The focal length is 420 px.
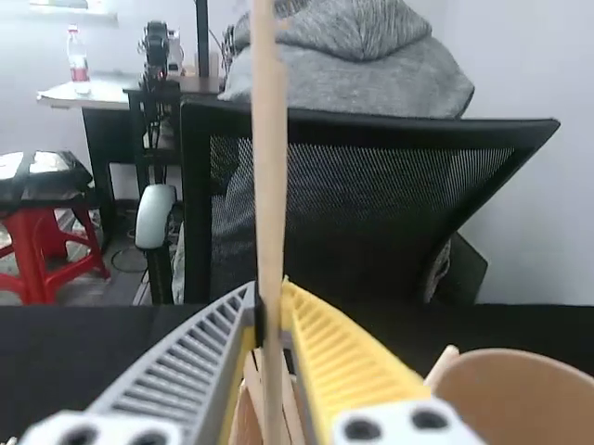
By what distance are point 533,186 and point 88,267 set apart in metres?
1.421

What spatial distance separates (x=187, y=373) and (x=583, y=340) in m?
0.500

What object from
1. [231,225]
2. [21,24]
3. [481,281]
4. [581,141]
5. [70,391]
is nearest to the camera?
[70,391]

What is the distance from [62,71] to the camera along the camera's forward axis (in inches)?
68.19

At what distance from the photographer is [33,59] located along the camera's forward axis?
5.608 feet

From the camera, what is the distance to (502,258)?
115.6 centimetres

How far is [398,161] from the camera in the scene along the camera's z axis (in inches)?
19.37

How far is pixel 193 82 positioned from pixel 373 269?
0.891 meters

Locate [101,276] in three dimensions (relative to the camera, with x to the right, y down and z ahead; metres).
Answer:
(-0.684, 0.219, 1.563)

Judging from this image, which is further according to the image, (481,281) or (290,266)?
(481,281)

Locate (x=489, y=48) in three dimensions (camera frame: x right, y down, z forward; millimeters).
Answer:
(575, -479, 1200)

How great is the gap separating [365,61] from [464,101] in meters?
0.187

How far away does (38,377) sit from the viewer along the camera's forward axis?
0.365 meters

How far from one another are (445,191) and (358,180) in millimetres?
127

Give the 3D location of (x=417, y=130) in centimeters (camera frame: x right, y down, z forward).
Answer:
(13.6, -9.1, 44.1)

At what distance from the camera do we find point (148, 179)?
1269 millimetres

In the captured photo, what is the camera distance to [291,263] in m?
0.612

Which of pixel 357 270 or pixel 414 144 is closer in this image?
pixel 414 144

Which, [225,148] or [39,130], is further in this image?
[39,130]

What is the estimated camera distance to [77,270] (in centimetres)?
146.8

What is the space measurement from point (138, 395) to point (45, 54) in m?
1.999

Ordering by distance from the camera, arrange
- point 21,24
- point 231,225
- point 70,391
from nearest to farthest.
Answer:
point 70,391
point 231,225
point 21,24

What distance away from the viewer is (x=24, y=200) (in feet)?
4.155
